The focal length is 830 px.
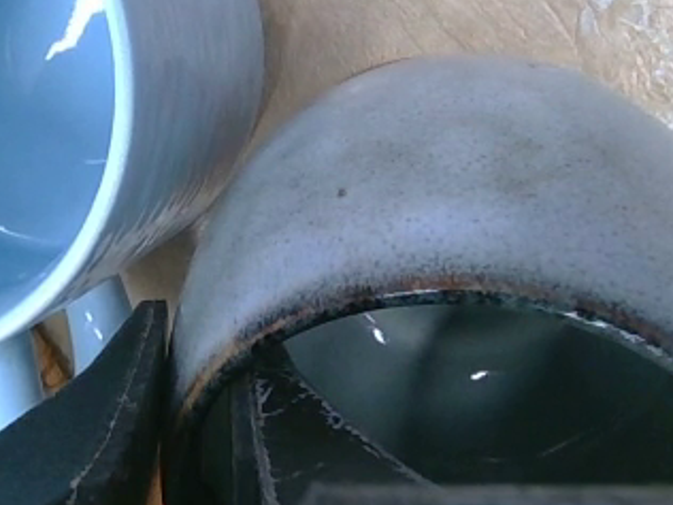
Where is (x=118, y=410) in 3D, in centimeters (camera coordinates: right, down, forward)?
(-2.4, 1.8, 9.2)

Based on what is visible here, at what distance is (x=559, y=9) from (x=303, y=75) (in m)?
0.061

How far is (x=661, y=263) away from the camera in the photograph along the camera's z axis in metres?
0.101

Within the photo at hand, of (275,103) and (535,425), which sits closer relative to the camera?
(535,425)

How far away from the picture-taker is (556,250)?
0.317 feet

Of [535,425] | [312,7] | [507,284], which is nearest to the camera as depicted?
[507,284]

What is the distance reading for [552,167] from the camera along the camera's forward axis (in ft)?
0.354

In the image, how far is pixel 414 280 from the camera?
9.4cm

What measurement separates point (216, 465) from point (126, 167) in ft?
0.169

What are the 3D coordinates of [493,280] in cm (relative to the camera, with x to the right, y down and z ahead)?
(1.7, 0.3, 9.2)

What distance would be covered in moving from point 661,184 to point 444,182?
31 mm

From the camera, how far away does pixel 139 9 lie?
11.2 centimetres

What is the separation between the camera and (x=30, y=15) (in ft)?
0.624

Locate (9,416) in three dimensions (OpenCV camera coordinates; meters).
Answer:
(-0.054, 0.027, 0.136)

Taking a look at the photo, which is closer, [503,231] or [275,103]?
[503,231]

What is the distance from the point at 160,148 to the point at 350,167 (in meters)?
0.032

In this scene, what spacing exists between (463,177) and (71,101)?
12.4 centimetres

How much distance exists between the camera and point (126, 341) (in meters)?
0.118

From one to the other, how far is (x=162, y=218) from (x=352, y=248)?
0.061 metres

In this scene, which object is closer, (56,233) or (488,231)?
(488,231)

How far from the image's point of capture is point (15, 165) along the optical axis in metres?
0.197

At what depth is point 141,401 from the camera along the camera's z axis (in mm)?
96

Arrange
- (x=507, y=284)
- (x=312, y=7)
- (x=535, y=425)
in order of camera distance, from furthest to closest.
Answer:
(x=312, y=7) → (x=535, y=425) → (x=507, y=284)
